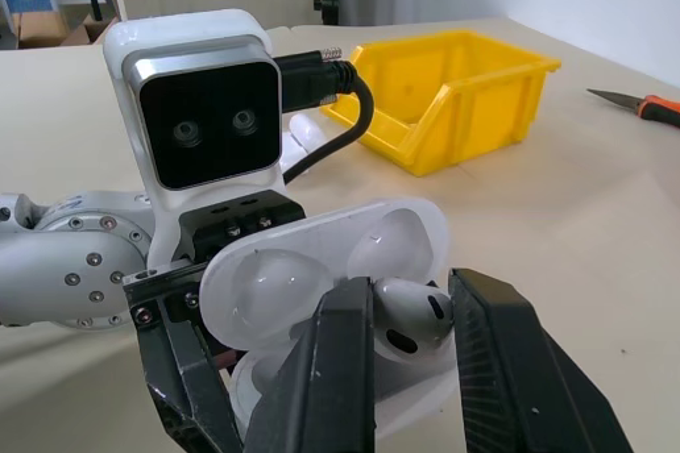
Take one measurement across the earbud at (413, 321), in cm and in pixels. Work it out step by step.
Physical size ≈ 1.4 cm
Edges: (413, 282), (413, 357)
Size in the image = 357 - 282 = 75 px
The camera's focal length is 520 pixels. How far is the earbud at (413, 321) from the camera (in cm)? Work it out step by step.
Distance = focal length * physical size / size in the image = 520 * 1.4 / 75 = 9.7 cm
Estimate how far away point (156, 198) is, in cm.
15.8
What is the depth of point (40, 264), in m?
0.200
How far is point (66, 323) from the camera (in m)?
0.219
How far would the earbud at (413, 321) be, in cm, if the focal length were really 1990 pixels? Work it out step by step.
Distance = focal length * physical size / size in the image = 1990 * 1.4 / 75 = 37.1 cm
